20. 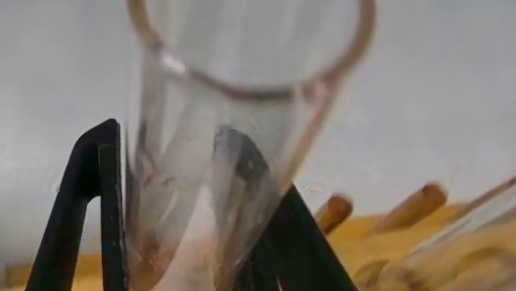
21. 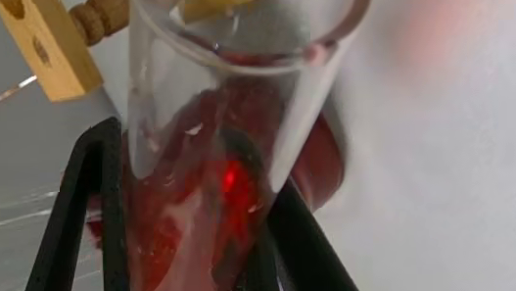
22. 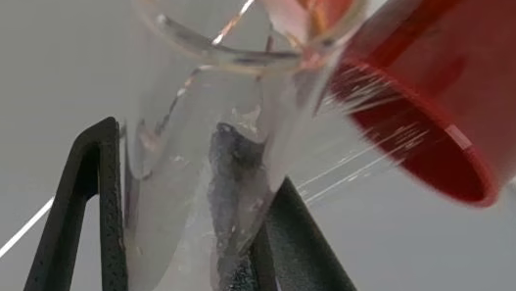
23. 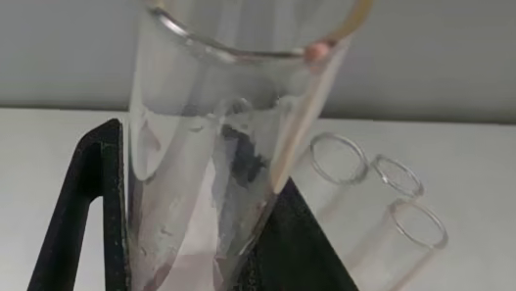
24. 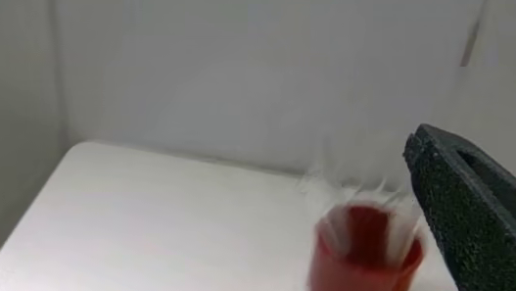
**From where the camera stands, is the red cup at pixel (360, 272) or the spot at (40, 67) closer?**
The closer one is the red cup at pixel (360, 272).

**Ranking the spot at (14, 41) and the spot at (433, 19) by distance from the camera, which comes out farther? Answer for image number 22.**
the spot at (14, 41)

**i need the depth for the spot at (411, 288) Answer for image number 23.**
That's 37.2 cm.

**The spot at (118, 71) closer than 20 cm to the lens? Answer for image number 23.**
No

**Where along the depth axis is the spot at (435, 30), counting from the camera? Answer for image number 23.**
37.4 cm.

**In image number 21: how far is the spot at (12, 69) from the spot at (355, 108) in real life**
Close to 24.7 cm.

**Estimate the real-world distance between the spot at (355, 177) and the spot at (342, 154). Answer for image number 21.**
They're about 1.1 cm apart.

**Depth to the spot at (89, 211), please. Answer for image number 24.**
65.7 cm.

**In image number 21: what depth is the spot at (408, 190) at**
Maybe 25.8 cm.

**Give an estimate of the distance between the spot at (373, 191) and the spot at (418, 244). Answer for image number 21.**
It's about 2.7 cm.

